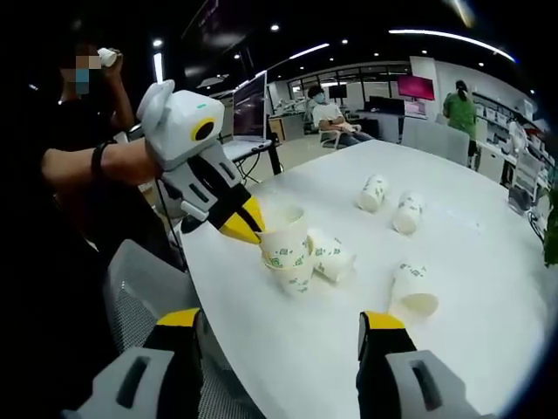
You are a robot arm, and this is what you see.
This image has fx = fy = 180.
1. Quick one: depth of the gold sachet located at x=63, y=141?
Gold sachet not visible
